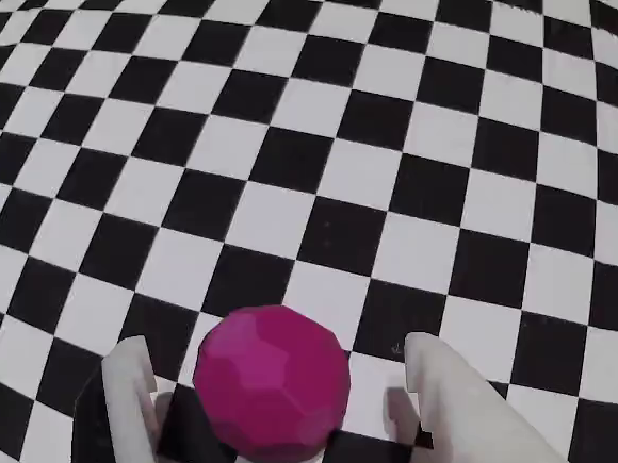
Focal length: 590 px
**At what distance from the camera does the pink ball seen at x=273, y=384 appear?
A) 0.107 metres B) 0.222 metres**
A

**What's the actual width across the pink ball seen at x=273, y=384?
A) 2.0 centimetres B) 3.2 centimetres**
B

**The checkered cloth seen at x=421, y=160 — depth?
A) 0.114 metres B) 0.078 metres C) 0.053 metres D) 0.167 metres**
D

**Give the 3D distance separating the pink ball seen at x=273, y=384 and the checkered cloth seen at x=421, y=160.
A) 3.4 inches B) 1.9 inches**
A

